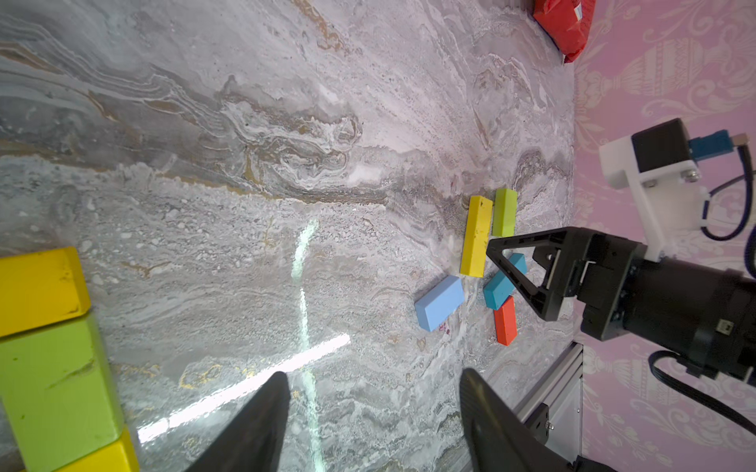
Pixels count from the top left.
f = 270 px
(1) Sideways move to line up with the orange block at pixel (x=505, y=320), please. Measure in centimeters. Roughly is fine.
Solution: 18 cm right.
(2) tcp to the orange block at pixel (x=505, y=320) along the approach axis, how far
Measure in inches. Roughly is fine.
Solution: 8 in.
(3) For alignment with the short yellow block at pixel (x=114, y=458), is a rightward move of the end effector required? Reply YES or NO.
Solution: NO.
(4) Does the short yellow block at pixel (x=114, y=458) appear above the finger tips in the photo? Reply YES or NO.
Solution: NO.
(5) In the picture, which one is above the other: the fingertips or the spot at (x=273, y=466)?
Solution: The fingertips.
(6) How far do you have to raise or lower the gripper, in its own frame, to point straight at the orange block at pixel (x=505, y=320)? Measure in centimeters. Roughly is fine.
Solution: 18 cm down.
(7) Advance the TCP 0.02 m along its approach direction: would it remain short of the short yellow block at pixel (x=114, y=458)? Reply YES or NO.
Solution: NO.
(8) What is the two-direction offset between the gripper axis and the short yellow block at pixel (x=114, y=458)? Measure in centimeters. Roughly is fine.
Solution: 13 cm left; 6 cm down.
